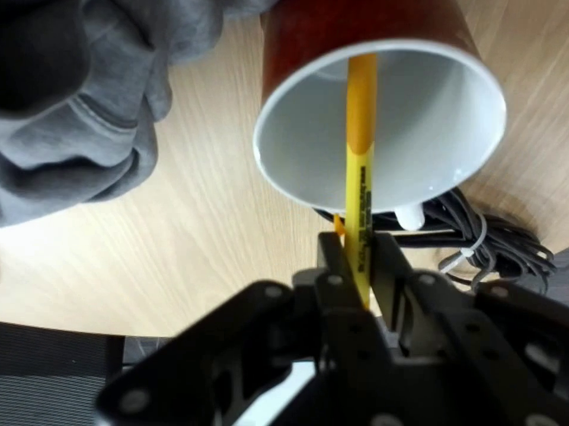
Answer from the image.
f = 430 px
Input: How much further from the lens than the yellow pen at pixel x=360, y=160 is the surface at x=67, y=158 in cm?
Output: 7.1 cm
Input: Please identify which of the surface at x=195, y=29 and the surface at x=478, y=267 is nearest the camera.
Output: the surface at x=195, y=29
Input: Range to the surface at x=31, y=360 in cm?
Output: 105.9 cm
